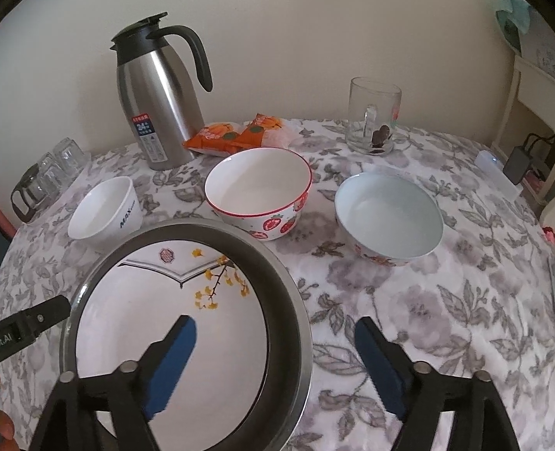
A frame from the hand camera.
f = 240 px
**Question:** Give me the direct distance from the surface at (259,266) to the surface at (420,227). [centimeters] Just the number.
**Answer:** 17.3

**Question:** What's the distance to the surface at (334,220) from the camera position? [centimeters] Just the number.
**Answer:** 27.3

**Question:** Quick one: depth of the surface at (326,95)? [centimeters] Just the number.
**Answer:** 43.7

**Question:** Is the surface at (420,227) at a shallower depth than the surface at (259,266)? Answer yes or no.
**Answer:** no

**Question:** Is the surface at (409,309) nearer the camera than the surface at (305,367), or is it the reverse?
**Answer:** surface at (305,367)

